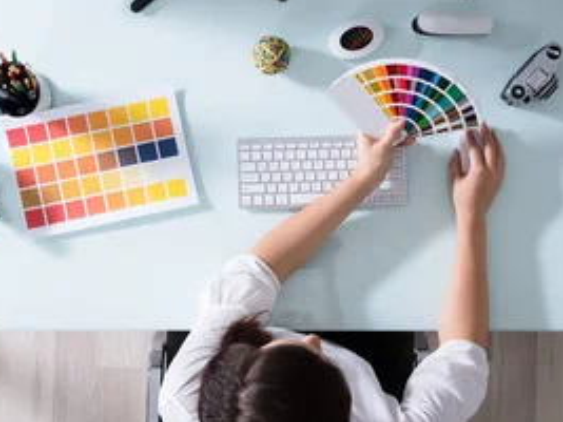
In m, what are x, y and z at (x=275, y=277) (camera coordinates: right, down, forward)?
(-0.01, 0.11, 1.62)

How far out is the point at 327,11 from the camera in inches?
67.2

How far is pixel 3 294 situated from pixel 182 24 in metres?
0.59

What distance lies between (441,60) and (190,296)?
631 mm

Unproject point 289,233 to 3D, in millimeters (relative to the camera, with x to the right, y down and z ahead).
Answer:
(14, 38, 1637)

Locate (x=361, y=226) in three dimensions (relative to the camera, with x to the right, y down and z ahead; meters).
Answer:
(0.15, 0.03, 1.70)

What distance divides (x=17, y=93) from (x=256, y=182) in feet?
1.48

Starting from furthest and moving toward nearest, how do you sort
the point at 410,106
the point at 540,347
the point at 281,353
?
1. the point at 540,347
2. the point at 410,106
3. the point at 281,353

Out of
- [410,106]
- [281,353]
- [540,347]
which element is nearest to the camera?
[281,353]

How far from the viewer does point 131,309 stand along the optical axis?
1704 mm

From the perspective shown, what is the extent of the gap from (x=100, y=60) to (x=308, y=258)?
53 cm

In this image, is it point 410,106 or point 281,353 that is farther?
point 410,106

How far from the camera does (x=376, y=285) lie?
5.59 ft

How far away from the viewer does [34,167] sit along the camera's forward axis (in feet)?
5.57

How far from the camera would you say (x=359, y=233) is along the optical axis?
170 centimetres

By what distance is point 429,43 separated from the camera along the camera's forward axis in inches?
67.1

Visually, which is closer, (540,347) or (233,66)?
(233,66)

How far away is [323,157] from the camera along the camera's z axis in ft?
5.55

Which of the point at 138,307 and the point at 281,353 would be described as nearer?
the point at 281,353

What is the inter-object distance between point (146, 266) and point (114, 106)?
0.30 m

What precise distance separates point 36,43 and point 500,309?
981 millimetres

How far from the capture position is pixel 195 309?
171 cm

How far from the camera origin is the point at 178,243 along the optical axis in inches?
66.9
